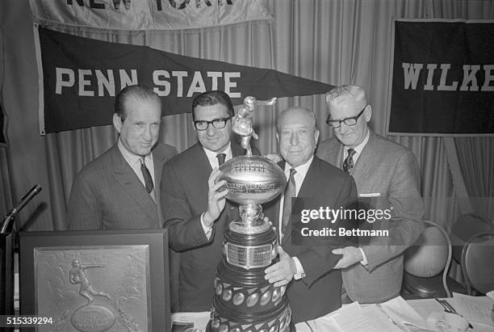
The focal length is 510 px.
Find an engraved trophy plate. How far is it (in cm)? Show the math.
Position in the image: (249, 255)
Opposite edges: (226, 254), (271, 257)
Apparent span = √((271 - 226)² + (257 - 254)²) = 45 px
True span ≈ 14.1 cm
Depth = focal length · true span / apparent span = 510 · 14.1 / 45 = 159.8 cm
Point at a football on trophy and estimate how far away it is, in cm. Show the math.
Position in the image: (252, 179)
Opposite edges: (219, 176), (286, 182)
Apparent span = √((286 - 219)² + (182 - 176)²) = 67 px
True span ≈ 20.6 cm
Depth = focal length · true span / apparent span = 510 · 20.6 / 67 = 156.8 cm
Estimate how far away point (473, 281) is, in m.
2.172
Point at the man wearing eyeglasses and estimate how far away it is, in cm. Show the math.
Position in the image: (374, 193)
Opposite edges: (357, 86), (389, 298)
Apparent span = √((389 - 357)² + (298 - 86)²) = 214 px
True span ≈ 82.4 cm
Depth = focal length · true span / apparent span = 510 · 82.4 / 214 = 196.4 cm
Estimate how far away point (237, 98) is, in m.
2.089
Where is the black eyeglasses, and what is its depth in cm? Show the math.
Position in the image: (345, 120)
Opposite edges: (326, 123), (366, 107)
Apparent span = √((366 - 326)² + (123 - 107)²) = 43 px
True span ≈ 16.1 cm
Depth = focal length · true span / apparent span = 510 · 16.1 / 43 = 191.0 cm
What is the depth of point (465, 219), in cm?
219.7
